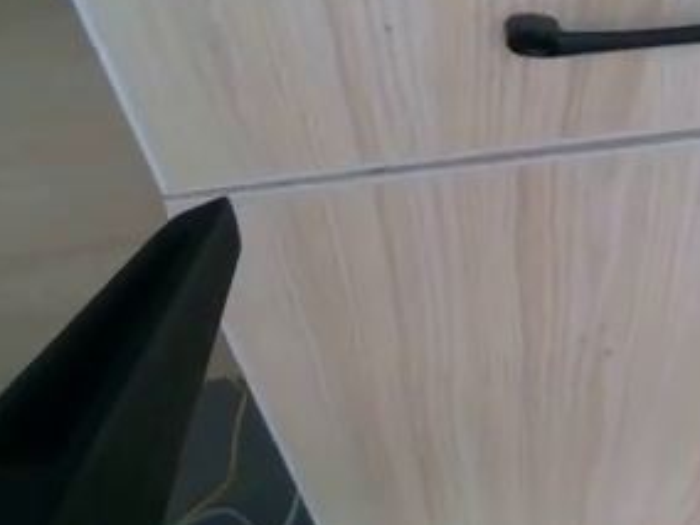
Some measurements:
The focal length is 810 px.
Prompt: From where this photo was taken, how far away is the surface at (341, 262)?
Response: 45.3 centimetres from the camera.

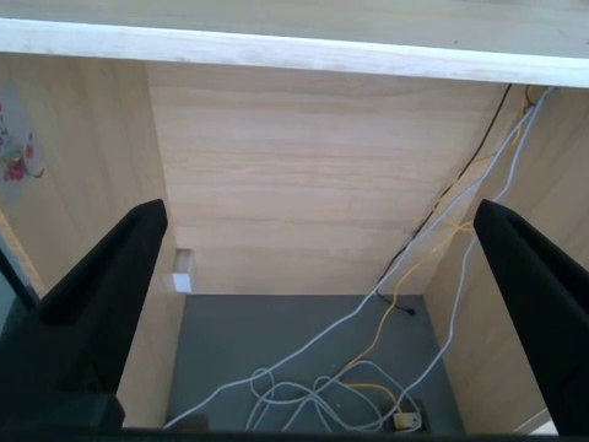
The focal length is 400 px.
Prompt: From where this photo was taken, how far away is the surface at (446, 399)?
Response: 102.8 centimetres from the camera.

